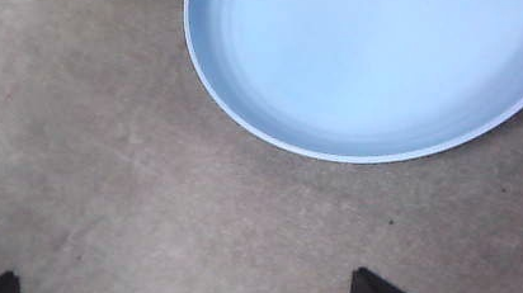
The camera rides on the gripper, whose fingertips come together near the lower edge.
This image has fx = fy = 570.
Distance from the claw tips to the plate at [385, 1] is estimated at 0.244 m.
